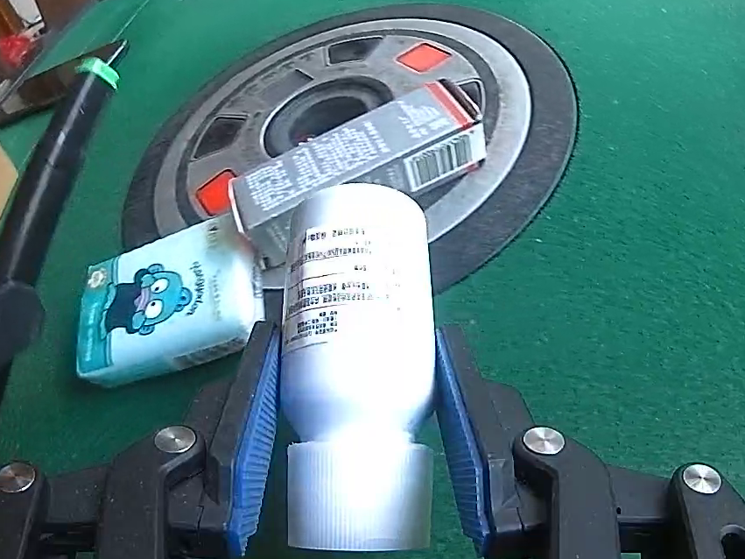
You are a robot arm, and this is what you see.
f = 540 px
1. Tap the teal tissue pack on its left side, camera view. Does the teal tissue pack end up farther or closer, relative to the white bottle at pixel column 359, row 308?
Closer
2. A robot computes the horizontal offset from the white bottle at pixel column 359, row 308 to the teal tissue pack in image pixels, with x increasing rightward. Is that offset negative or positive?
Negative
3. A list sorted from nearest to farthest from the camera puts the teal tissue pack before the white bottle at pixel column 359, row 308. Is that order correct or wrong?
Wrong
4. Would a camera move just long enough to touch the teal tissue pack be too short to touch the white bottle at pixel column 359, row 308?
No
